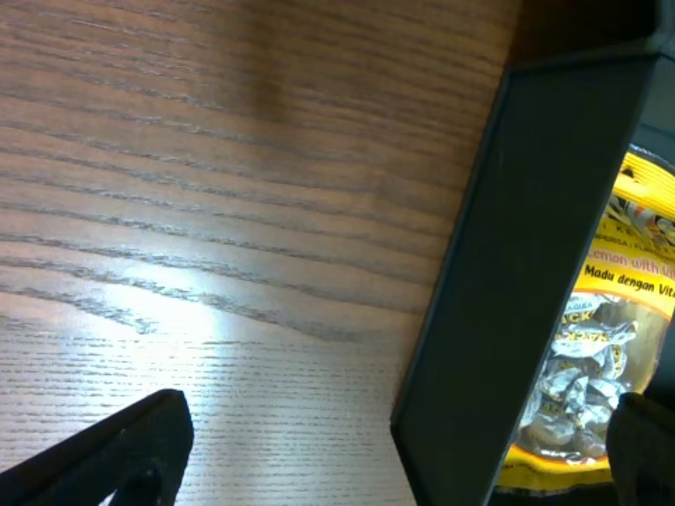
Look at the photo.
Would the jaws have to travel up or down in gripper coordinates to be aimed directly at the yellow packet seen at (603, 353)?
down
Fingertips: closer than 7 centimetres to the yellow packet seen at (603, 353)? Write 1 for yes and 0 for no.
0
